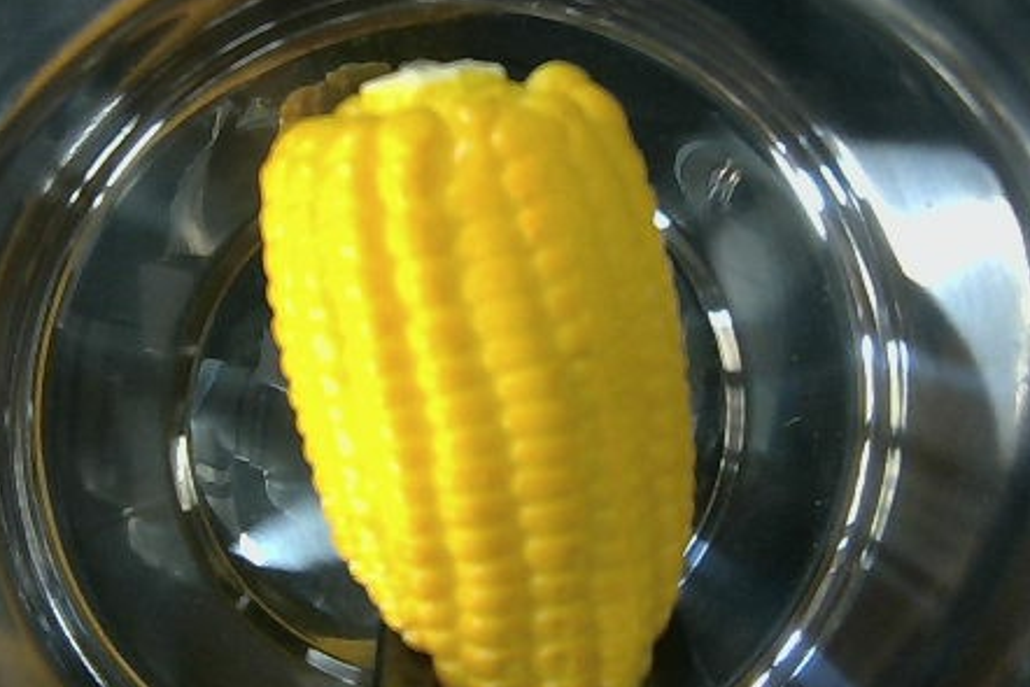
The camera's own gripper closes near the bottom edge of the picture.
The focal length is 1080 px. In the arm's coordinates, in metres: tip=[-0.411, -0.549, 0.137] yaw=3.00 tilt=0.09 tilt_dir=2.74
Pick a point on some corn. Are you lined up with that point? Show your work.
Corn: pixel (474, 308)
Spot straight below the gripper: (525, 669)
Offset right in the picture ≈ -0.012 m
Offset up in the picture ≈ 0.060 m
Picture right, in the arm's axes = (cos(yaw), sin(yaw)) = (cos(3.00), sin(3.00)) = (-0.990, 0.141)
Picture up, in the arm's axes = (-sin(yaw), cos(yaw)) = (-0.141, -0.990)
Move = offset right × picture right + offset up × picture up = -0.012 × (-0.990, 0.141) + 0.060 × (-0.141, -0.990) = (0.003, -0.061) m
New position = tip + move = (-0.411, -0.549) + (0.003, -0.061) = (-0.408, -0.610) m
Distance to move = √(0.003² + (-0.061)²) = 0.061 m
Lined up (within 0.02 m)? 0.061 ≥ 0.02, so no
